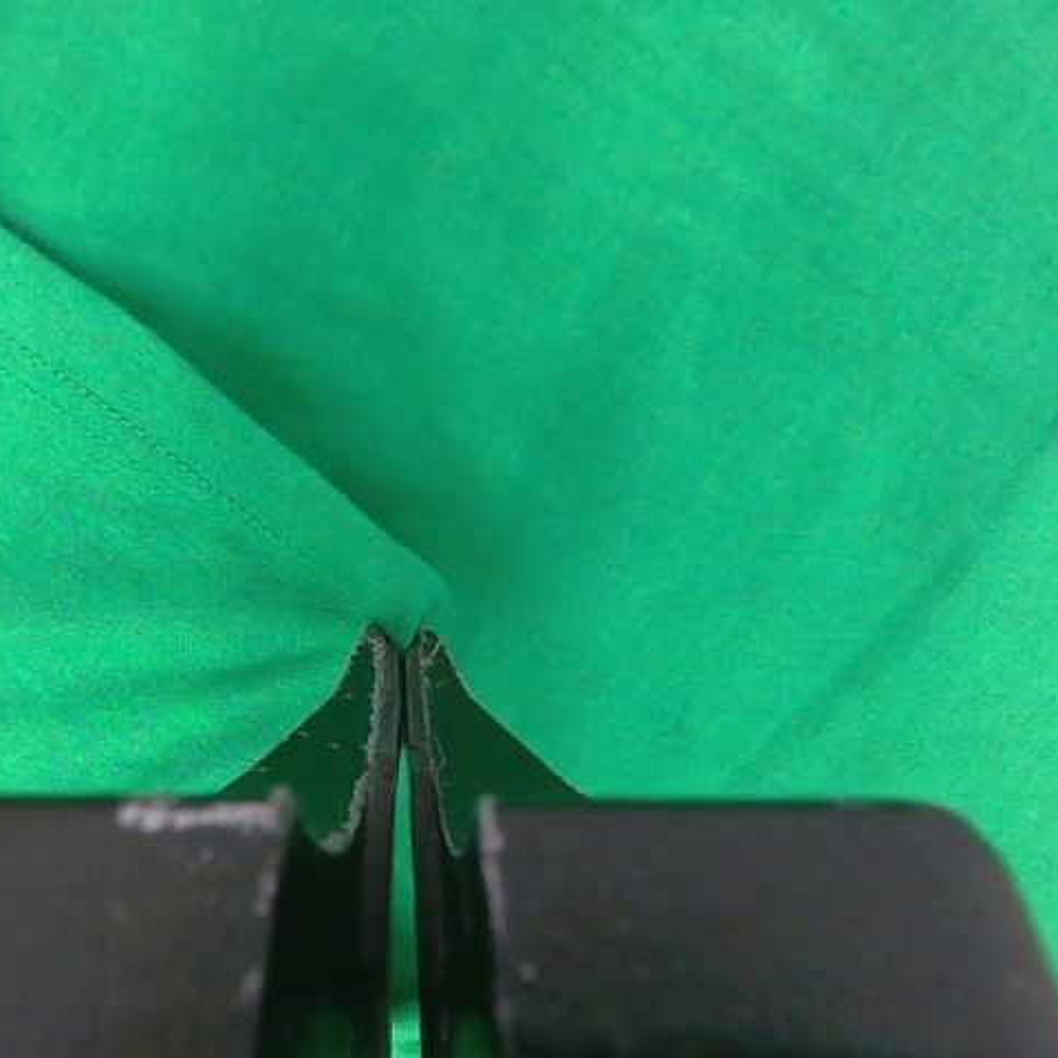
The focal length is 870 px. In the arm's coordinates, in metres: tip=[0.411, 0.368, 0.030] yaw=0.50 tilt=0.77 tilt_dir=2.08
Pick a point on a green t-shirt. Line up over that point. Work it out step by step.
Green t-shirt: pixel (646, 351)
Spot straight below the gripper: (403, 637)
Gap right in the image: about 0.044 m
Gap up in the image: about 0.051 m
Image right, in the arm's axes = (cos(yaw), sin(yaw)) = (cos(0.50), sin(0.50)) = (0.878, 0.479)
Image up, in the arm's axes = (-sin(yaw), cos(yaw)) = (-0.479, 0.878)
Move = gap right * image right + gap up * image up = 0.044 * (0.878, 0.479) + 0.051 * (-0.479, 0.878) = (0.014, 0.066) m
Target = tip + move = (0.411, 0.368) + (0.014, 0.066) = (0.425, 0.434) m
Length of the move = sqrt(0.014^2 + 0.066^2) = 0.067 m
Already lined up (within 0.02 m)? 0.067 >= 0.02, so no
